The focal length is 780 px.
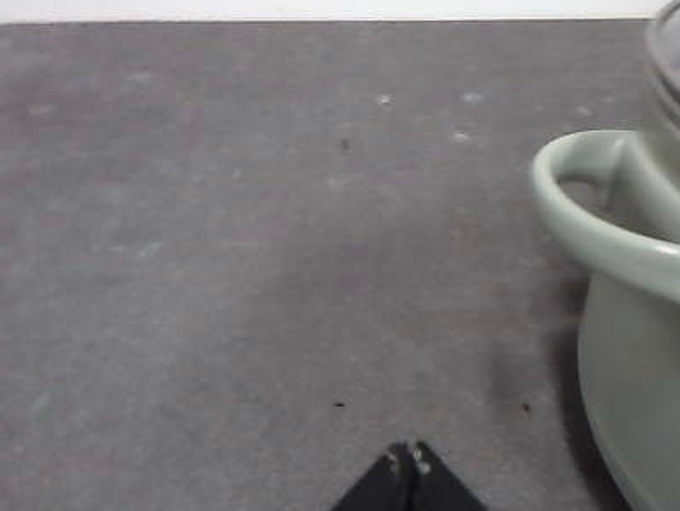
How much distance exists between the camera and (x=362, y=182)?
46.6 centimetres

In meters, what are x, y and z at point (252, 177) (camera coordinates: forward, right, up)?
(0.476, -0.052, 0.046)

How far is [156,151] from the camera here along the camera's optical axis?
1.672 feet

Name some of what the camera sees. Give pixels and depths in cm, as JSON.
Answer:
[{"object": "steamer handle", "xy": [632, 240], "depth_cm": 16.4}]

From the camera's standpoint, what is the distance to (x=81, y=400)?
31.1cm

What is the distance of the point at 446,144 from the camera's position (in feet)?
1.668

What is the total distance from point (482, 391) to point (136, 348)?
0.147m

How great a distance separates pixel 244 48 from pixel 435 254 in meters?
0.360

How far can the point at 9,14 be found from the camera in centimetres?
75.6

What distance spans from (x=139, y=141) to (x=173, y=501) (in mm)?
309

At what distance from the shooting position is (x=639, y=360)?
214mm

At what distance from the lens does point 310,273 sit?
385mm

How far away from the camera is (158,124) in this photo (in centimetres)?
54.6

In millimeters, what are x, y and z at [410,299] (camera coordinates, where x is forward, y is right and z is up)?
(363, 33, -20)

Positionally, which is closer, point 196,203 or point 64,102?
point 196,203

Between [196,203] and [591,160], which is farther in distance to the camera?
[196,203]

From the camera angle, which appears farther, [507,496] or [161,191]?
[161,191]

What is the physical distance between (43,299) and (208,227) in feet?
0.301
